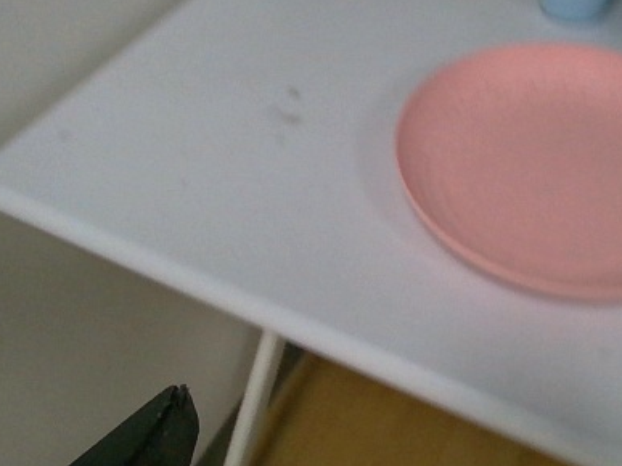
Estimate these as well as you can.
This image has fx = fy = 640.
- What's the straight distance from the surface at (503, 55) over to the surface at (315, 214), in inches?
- 7.4 in.
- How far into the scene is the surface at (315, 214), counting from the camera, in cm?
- 42.0 cm.
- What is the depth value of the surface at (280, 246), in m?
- 0.404 m.
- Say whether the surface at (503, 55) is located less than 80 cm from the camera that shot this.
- Yes.
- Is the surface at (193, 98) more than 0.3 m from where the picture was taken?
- Yes.
